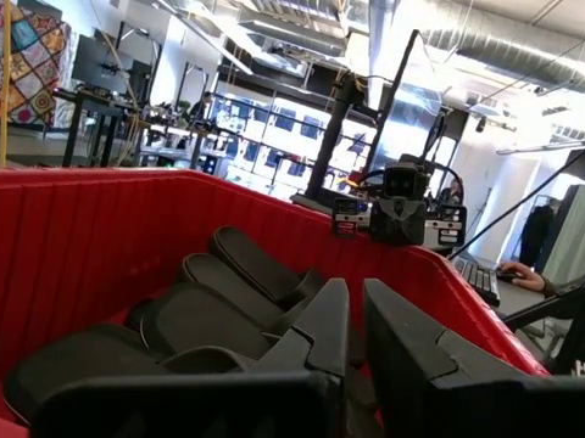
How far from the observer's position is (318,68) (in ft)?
18.990

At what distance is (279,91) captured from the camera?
5.783 m

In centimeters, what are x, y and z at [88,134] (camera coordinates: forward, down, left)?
(460.9, -95.7, 229.7)

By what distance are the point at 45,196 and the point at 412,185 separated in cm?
43.5

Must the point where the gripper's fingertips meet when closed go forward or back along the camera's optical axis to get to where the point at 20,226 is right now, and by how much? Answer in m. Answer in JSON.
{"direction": "forward", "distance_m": 0.240}

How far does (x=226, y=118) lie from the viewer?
19.083ft

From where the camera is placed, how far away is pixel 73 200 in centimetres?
40.2

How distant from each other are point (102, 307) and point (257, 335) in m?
0.246

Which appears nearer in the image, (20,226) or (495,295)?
(20,226)

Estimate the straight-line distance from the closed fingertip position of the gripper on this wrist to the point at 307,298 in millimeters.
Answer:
405

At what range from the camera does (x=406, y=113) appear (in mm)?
1167

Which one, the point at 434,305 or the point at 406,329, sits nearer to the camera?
the point at 406,329

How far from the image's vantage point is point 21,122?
5441 mm

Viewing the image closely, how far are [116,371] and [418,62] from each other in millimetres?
1024

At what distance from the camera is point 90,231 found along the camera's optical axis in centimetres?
44.0

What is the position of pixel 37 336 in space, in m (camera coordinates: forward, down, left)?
(0.404, 0.117, 0.252)

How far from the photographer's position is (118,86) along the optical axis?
4.543m

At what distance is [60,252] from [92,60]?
15.089 ft

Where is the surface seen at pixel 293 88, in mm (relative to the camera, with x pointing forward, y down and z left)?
(5756, -1901, -20)

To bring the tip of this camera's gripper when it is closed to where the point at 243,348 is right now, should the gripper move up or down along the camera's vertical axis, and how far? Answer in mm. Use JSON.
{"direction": "down", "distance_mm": 91}

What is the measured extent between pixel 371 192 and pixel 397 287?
5.80 inches

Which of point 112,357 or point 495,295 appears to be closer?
point 112,357

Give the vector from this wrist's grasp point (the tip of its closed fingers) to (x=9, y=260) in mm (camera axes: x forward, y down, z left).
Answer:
(239, 15, 256)

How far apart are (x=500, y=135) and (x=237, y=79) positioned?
12.759 feet

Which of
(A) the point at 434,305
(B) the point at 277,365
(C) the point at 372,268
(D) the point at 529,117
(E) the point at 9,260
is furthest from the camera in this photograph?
(D) the point at 529,117

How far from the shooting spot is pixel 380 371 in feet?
0.282

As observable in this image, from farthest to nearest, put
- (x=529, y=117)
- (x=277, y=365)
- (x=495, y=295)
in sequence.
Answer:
(x=529, y=117)
(x=495, y=295)
(x=277, y=365)
